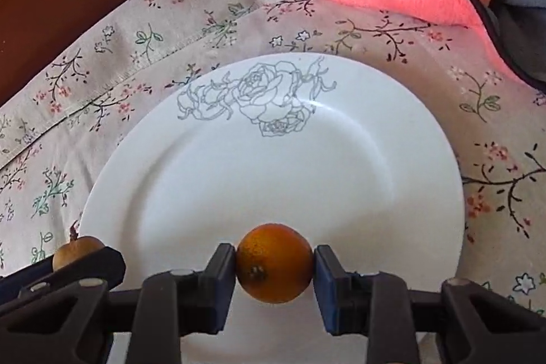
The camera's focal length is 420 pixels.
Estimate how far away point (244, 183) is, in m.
0.217
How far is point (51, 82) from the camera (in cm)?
31.0
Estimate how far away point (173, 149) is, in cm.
24.5
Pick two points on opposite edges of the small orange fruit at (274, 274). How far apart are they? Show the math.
Physical span ≈ 2.8 cm
Edge pixels: (274, 223), (274, 303)
Span in the image = 303 − 223 = 80 px
